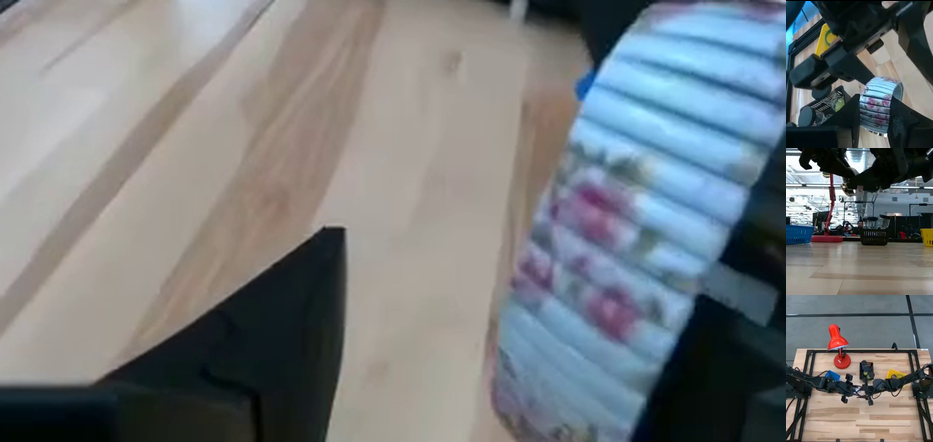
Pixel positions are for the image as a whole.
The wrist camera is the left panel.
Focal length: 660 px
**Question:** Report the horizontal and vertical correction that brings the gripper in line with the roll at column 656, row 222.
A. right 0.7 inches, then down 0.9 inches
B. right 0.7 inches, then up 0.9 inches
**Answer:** B.

